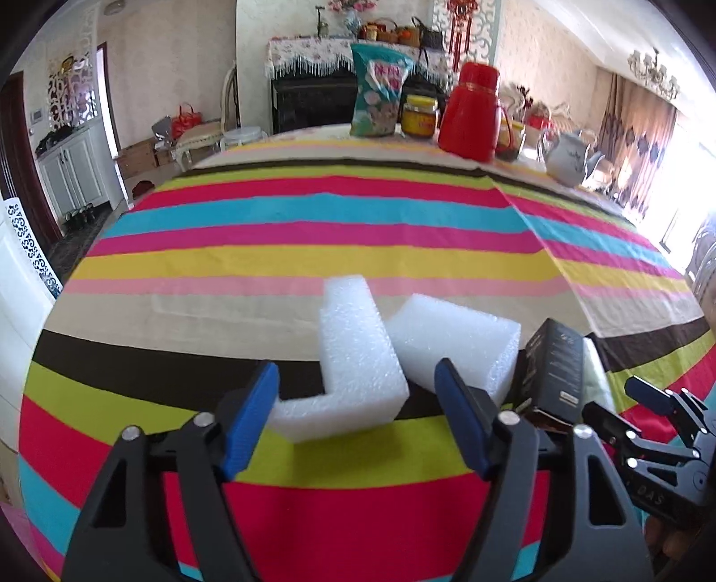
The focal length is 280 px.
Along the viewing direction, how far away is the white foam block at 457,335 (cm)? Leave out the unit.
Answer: 15.2
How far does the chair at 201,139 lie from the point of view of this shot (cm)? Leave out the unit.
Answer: 190.7
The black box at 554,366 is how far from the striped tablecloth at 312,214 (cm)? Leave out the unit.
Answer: 28.7
